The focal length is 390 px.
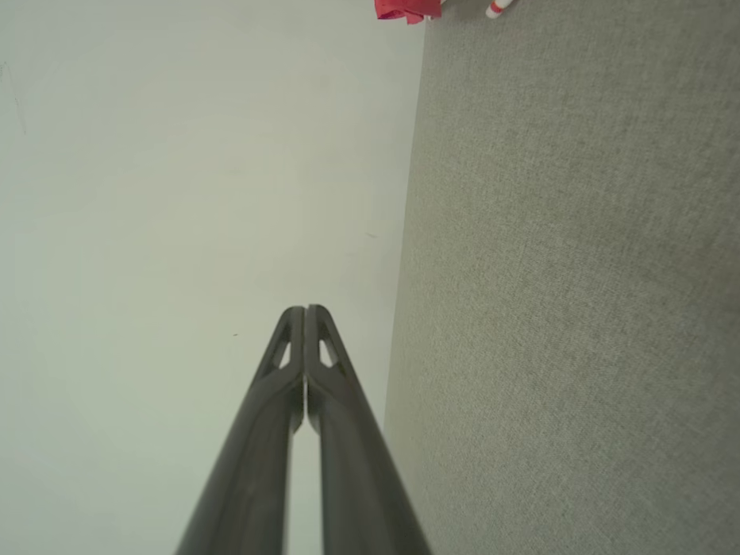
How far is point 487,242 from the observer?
259 millimetres

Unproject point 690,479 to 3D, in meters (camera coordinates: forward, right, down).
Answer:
(0.137, 0.109, 0.069)

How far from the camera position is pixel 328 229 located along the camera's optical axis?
633mm

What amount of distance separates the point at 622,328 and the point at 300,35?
54.1 centimetres

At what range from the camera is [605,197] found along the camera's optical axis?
0.172m

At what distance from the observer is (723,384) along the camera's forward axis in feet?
0.424

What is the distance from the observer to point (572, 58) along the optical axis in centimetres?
18.9

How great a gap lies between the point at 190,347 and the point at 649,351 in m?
0.637

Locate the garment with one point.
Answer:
[402, 3]

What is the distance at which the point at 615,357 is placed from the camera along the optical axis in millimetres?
165

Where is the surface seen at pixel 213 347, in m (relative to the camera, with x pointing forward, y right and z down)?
(0.639, -0.272, 0.120)

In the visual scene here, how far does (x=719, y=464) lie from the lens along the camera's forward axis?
0.129 m

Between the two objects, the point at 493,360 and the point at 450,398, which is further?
the point at 450,398

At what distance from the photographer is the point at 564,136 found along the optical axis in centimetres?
19.3

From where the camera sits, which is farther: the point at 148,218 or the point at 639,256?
the point at 148,218

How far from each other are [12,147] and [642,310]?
0.710 meters

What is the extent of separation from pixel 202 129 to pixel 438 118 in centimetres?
36.5

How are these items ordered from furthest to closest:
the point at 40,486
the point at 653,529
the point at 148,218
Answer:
the point at 40,486 > the point at 148,218 > the point at 653,529
